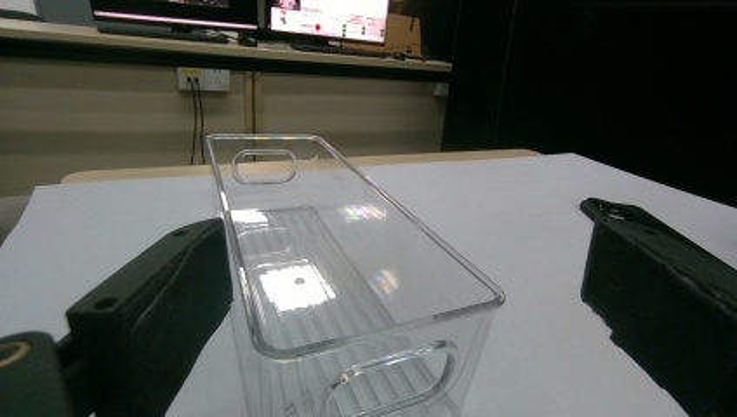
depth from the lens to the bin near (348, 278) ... 28 cm.
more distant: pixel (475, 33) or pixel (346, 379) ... Pixel (475, 33).
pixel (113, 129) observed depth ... 127 cm.
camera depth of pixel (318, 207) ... 37 cm.
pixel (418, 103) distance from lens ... 196 cm.
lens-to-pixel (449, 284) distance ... 18 cm.
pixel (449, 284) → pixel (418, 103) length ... 188 cm.
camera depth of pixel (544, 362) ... 22 cm.
